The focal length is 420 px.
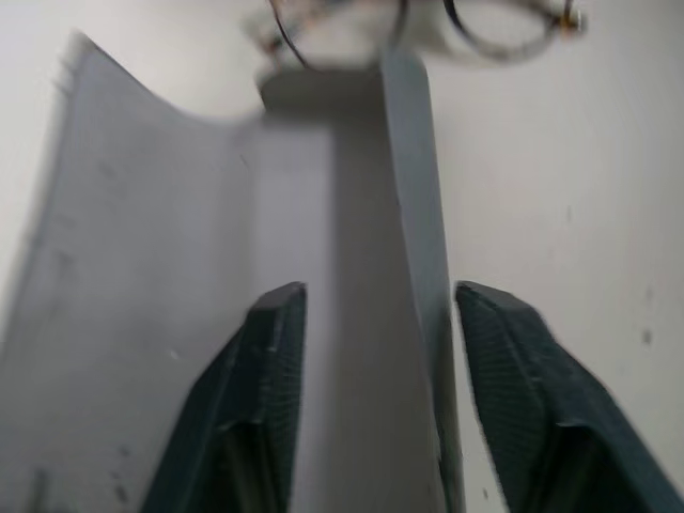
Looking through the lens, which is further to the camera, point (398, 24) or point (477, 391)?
point (398, 24)

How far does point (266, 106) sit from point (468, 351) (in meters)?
0.122

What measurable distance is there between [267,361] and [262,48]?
0.152 meters

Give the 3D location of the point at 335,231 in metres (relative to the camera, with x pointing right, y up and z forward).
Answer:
(-0.002, 0.009, 0.138)

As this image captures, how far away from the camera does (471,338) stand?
0.296ft

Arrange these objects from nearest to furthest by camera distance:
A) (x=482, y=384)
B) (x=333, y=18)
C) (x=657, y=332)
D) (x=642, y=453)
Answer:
(x=642, y=453), (x=482, y=384), (x=657, y=332), (x=333, y=18)

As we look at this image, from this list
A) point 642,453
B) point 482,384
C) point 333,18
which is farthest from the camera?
point 333,18

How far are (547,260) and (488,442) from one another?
74mm

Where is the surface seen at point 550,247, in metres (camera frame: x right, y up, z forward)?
(0.068, 0.003, 0.136)

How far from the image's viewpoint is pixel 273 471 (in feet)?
0.217

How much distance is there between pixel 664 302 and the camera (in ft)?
0.431

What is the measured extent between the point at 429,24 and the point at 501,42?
1.20 inches

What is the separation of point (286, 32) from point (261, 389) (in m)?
0.163

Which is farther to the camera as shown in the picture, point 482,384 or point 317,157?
point 317,157

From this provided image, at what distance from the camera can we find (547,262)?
0.134m

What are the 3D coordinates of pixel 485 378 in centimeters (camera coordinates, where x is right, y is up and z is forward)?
(2.8, -2.4, 8.2)

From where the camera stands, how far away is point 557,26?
168 millimetres

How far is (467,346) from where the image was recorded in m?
0.091

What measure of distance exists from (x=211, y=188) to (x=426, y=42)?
10.5cm

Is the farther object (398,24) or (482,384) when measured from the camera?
(398,24)

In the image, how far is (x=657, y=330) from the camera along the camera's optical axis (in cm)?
12.8

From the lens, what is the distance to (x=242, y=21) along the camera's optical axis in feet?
0.598

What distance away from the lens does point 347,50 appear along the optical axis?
0.172 m
